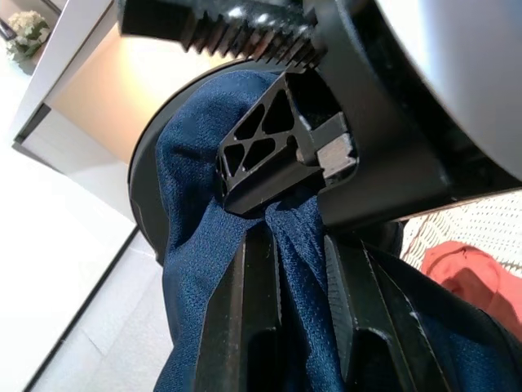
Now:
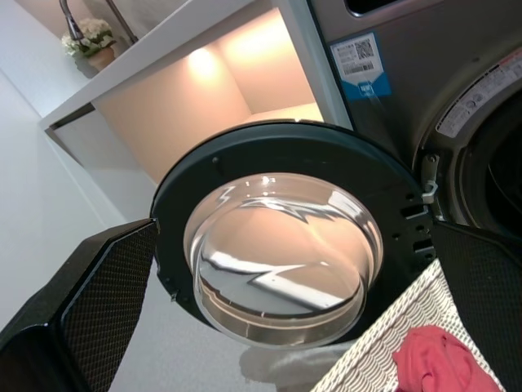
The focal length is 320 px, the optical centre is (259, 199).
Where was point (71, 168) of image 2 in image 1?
[52, 178]
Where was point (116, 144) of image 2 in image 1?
[86, 141]
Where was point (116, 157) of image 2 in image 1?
[91, 154]
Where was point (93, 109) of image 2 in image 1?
[49, 109]
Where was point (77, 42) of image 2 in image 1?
[12, 43]
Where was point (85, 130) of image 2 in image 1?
[50, 134]
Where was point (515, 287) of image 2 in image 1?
on the gripper
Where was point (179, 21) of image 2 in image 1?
out of view
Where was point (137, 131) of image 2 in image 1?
[101, 121]
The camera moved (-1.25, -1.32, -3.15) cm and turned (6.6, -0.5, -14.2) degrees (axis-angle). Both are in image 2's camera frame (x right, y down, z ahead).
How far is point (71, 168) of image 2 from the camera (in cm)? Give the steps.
In image 1: (52, 178)
Lens distortion: small
Without the rotation = (52, 178) rotated by (-6.6, 0.5, 14.2) degrees = (65, 165)
Disparity in x = 65 - 71 = -6 px, too small to triangulate
Depth: about 154.6 cm
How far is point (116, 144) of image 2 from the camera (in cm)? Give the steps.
In image 1: (86, 141)
Lens distortion: small
Without the rotation = (86, 141) rotated by (-6.6, 0.5, 14.2) degrees = (108, 139)
Disparity in x = 108 - 116 = -8 px, too small to triangulate
Depth: about 103.3 cm
